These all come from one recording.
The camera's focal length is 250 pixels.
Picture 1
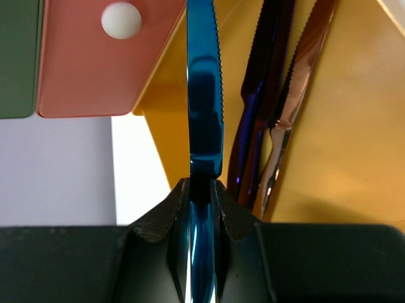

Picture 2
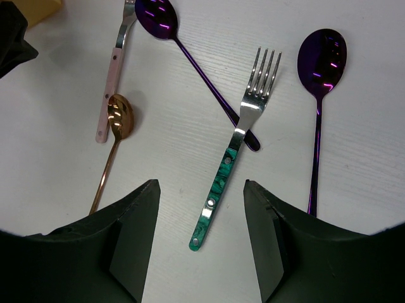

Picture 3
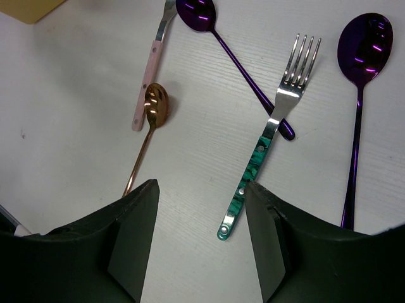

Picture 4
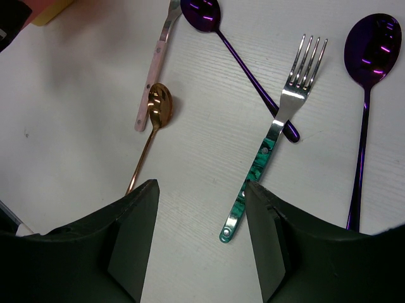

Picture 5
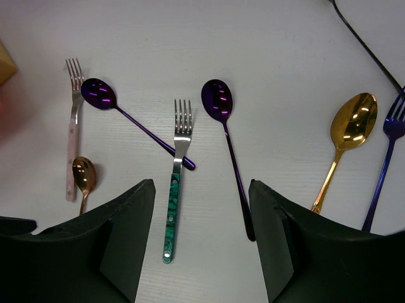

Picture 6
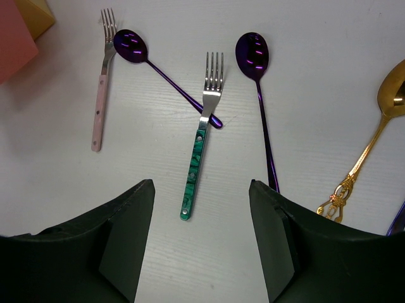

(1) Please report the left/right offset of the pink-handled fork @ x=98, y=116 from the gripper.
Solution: Left: 15.1 centimetres
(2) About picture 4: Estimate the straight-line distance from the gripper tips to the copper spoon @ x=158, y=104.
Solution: 15.6 centimetres
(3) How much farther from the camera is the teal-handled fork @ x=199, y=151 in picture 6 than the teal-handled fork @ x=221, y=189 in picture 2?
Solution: 6.1 centimetres
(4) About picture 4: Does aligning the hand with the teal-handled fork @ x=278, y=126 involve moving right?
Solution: Yes
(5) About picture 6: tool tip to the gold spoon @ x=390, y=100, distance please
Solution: 22.8 centimetres
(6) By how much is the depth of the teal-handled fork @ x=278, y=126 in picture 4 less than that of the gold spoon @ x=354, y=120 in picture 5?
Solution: 3.7 centimetres
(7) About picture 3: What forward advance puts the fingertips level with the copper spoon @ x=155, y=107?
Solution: 14.0 centimetres
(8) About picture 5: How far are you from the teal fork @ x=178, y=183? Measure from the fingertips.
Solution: 17.7 centimetres
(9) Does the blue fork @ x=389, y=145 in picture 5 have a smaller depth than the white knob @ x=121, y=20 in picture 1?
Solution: No
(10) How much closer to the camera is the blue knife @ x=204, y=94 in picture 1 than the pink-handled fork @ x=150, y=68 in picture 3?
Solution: 17.3 centimetres
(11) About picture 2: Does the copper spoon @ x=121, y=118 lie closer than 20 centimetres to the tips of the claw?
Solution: Yes
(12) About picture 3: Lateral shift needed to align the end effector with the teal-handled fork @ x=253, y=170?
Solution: Right: 5.1 centimetres
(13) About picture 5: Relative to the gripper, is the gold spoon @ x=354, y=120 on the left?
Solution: No
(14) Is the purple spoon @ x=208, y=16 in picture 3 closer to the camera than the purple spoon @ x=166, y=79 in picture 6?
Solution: Yes
